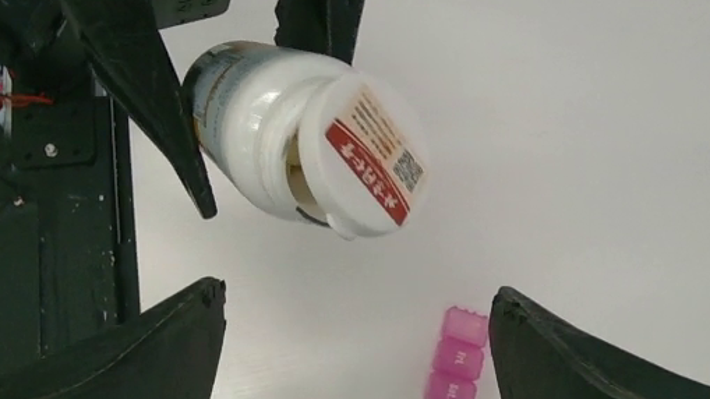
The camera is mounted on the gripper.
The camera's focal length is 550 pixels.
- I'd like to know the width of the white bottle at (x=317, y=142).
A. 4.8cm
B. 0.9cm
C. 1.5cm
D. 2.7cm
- A
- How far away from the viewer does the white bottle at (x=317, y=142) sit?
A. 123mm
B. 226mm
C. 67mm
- A
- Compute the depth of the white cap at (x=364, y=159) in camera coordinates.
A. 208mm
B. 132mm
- B
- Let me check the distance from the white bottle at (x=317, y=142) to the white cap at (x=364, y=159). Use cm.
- 1.4cm
